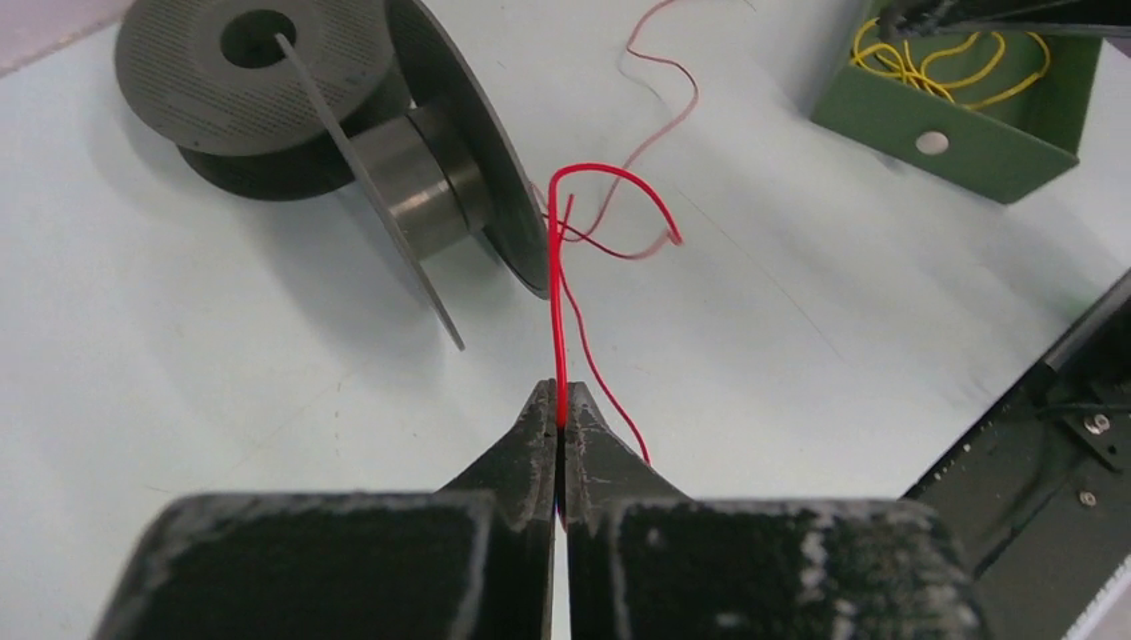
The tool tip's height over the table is 0.259 metres.
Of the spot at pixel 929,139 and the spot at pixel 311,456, the spot at pixel 311,456 is lower.
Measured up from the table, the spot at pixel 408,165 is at 0.135 metres.
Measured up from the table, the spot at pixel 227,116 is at 0.067 metres.
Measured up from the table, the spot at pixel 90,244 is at 0.000 metres.
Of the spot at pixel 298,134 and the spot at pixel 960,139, the spot at pixel 298,134 is higher.
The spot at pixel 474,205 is 0.113 metres above the table.
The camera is 0.406 metres above the table.
